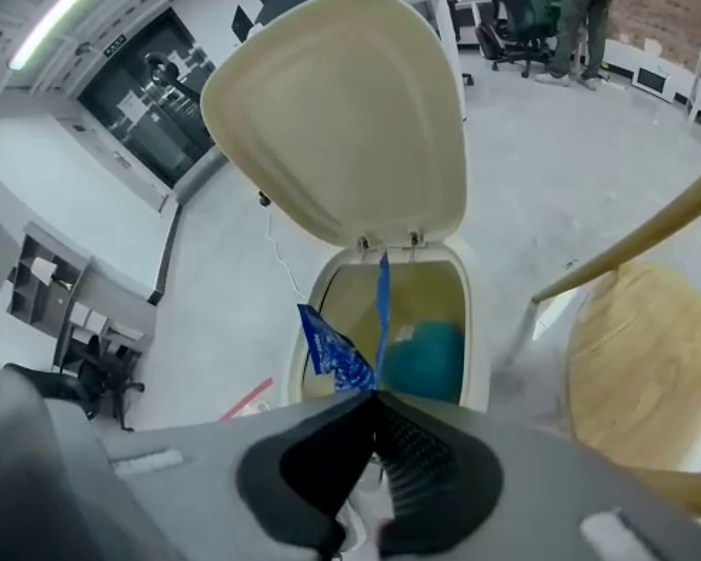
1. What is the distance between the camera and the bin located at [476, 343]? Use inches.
6.6 inches
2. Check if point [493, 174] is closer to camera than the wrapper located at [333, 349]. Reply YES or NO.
NO
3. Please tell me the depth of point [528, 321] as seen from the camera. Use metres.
0.447 metres
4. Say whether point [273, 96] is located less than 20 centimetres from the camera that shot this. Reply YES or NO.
YES
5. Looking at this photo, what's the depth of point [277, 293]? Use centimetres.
91.0 centimetres
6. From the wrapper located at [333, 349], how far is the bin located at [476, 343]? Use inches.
5.0 inches
